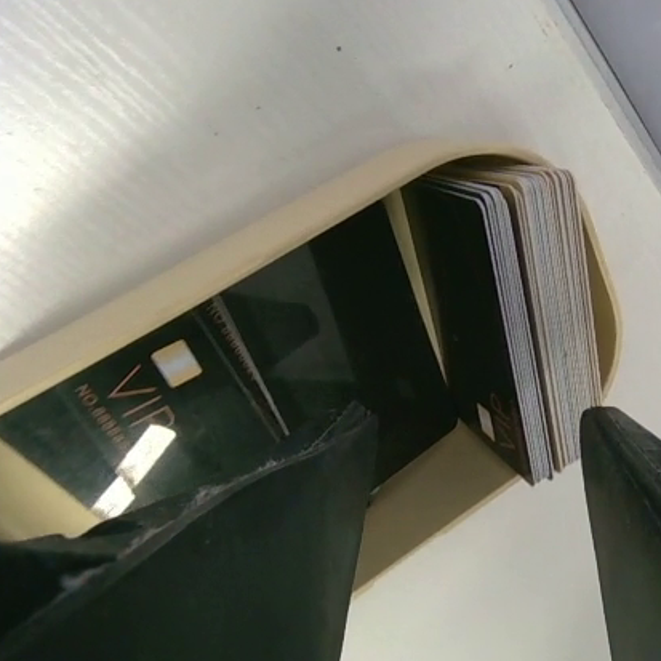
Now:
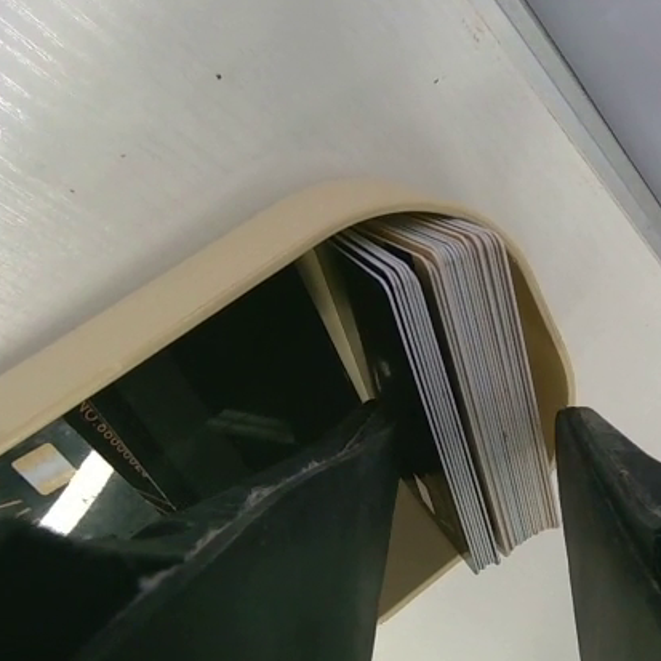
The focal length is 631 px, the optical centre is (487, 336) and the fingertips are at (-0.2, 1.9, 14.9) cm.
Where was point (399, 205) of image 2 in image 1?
[485, 148]
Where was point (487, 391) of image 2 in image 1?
[554, 310]
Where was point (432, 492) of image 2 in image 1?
[495, 411]
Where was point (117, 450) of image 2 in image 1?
[236, 353]
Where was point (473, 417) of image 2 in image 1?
[541, 333]
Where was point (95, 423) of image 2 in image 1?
[221, 325]
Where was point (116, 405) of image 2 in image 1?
[240, 310]
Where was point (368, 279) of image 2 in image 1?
[461, 203]
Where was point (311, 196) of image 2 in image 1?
[406, 148]
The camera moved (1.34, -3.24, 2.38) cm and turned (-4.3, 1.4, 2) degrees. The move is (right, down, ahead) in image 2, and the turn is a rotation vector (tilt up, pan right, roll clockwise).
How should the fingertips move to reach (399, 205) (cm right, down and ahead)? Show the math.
In image 1: (485, 148)
Lens distortion: small
Corrected for the turn = (485, 148) rotated by (4.3, -1.4, -2) degrees = (462, 96)
Shift in y = 96 - 205 = -109 px
Pixels from centre = 96 - 336 = -240 px
Depth = (focal length * move down - pixels from centre * move ahead) / shift = (631 * (-3.24) - (-240) * 2.38) / (-109) = (-2044.44 - (-571.2)) / (-109) = -1473.24 / (-109) = 13.5 cm
Right of the camera = (x - centre x) * depth / focal length = (399 - 487) * 13.5 / 631 = -1.9 cm
Down from the camera = (y - centre y) * depth / focal length = (205 - 336) * 13.5 / 631 = -2.8 cm
From the fingertips = (right, down, depth) - fingertips = (-1.9, -2.8, 13.5) - (-0.2, 1.9, 14.9) = (-1.7, -4.7, -1.4) cm
Would closing now pinch that exact spot? no
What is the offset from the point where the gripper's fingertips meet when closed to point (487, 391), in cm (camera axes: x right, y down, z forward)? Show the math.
In image 1: (554, 310)
Lens distortion: small
Corrected for the turn = (554, 310) rotated by (4.3, -1.4, -2) degrees = (537, 260)
Shift in y = 260 - 391 = -131 px
Pixels from centre = 260 - 336 = -76 px
Depth = (focal length * move down - pixels from centre * move ahead) / shift = (631 * (-3.24) - (-76) * 2.38) / (-131) = (-2044.44 - (-180.88)) / (-131) = -1863.56 / (-131) = 14.2 cm
Right of the camera = (x - centre x) * depth / focal length = (487 - 487) * 14.2 / 631 = 0.0 cm
Down from the camera = (y - centre y) * depth / focal length = (391 - 336) * 14.2 / 631 = 1.2 cm
From the fingertips = (right, down, depth) - fingertips = (0.0, 1.2, 14.2) - (-0.2, 1.9, 14.9) = (0.2, -0.7, -0.7) cm
Would closing now pinch that exact spot? yes
